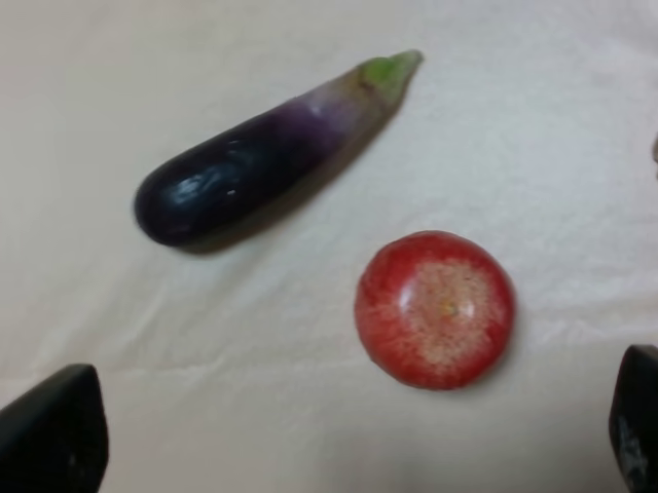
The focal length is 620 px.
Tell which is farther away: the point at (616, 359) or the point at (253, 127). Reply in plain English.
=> Checking the point at (616, 359) against the point at (253, 127), the farther from the camera turns out to be the point at (616, 359).
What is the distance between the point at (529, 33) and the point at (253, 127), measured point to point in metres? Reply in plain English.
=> A string stretched from the point at (529, 33) to the point at (253, 127) would measure 0.156 metres.
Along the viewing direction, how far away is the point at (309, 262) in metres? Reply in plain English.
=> The camera sees the point at (309, 262) at a depth of 0.312 metres.
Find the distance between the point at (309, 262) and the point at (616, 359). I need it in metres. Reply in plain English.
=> The straight-line distance between the point at (309, 262) and the point at (616, 359) is 0.165 metres.
